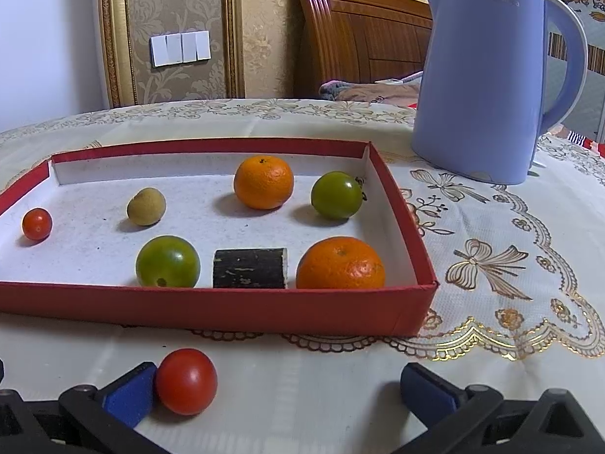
**Which of the tall blue jug or the red tomato @ [186, 379] could a straight wire from the camera reach only using the longer length?**
the tall blue jug

**If the robot finishes with the tall blue jug and moves on to the tan fruit @ [148, 206], is its sideways motion in the image to the left or right?**
left

**A helper must lay a rope straight from the camera to one object. Which requires the longest rope, the tan fruit @ [148, 206] or the red tomato @ [186, 379]?**
the tan fruit

**To centre the tall blue jug in the shot, which way should the camera pan, right or left?**
right

